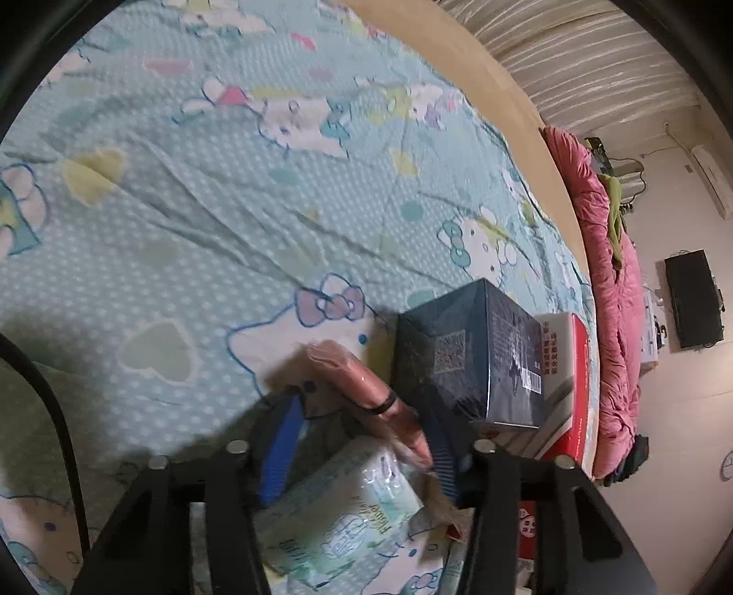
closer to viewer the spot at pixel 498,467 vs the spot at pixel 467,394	The spot at pixel 498,467
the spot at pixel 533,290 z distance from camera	0.32 m
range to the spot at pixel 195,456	0.09 m
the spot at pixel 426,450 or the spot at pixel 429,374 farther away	The spot at pixel 429,374
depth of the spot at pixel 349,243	0.16 m
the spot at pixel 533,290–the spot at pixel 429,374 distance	0.27 m
